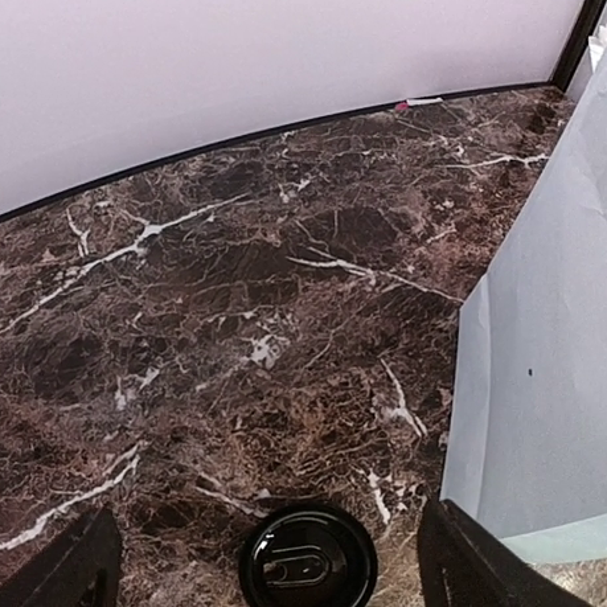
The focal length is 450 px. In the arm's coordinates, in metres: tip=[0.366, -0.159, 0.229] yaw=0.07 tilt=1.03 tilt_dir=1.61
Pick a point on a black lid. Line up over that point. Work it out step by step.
Black lid: at (311, 557)
Going straight down, the gripper lands at: (252, 557)
Gap right in the image: about 0.039 m
Gap up in the image: about -0.001 m
Image right, in the arm's axes = (cos(yaw), sin(yaw)) = (cos(0.07), sin(0.07)) = (0.998, 0.070)
Image up, in the arm's axes = (-sin(yaw), cos(yaw)) = (-0.070, 0.998)
Move = gap right * image right + gap up * image up = 0.039 * (0.998, 0.070) + (-0.001) * (-0.070, 0.998) = (0.039, 0.002) m
New position = tip + move = (0.366, -0.159) + (0.039, 0.002) = (0.405, -0.157) m
Length of the move = sqrt(0.039^2 + 0.002^2) = 0.039 m
Lined up before the move (within 0.02 m)? 0.039 >= 0.02, so no
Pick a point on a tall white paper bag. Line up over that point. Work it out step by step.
Tall white paper bag: at (571, 442)
Going straight down, the gripper lands at: (252, 557)
Gap right in the image: about 0.135 m
Gap up in the image: about 0.028 m
Image right, in the arm's axes = (cos(yaw), sin(yaw)) = (cos(0.07), sin(0.07)) = (0.998, 0.070)
Image up, in the arm's axes = (-sin(yaw), cos(yaw)) = (-0.070, 0.998)
Move = gap right * image right + gap up * image up = 0.135 * (0.998, 0.070) + 0.028 * (-0.070, 0.998) = (0.133, 0.037) m
New position = tip + move = (0.366, -0.159) + (0.133, 0.037) = (0.499, -0.122) m
Length of the move = sqrt(0.133^2 + 0.037^2) = 0.138 m
Lined up before the move (within 0.02 m)? 0.138 >= 0.02, so no
